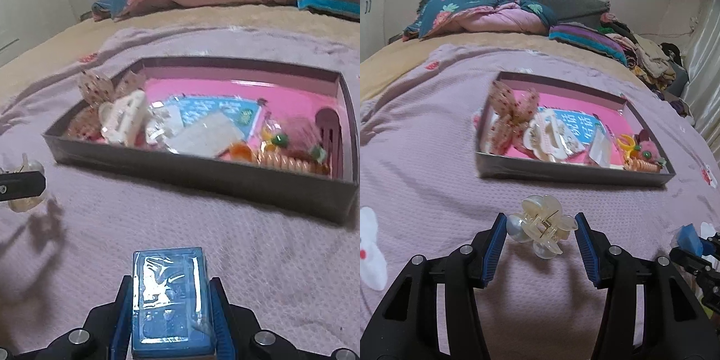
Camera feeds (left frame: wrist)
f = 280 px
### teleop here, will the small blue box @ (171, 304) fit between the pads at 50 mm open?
yes

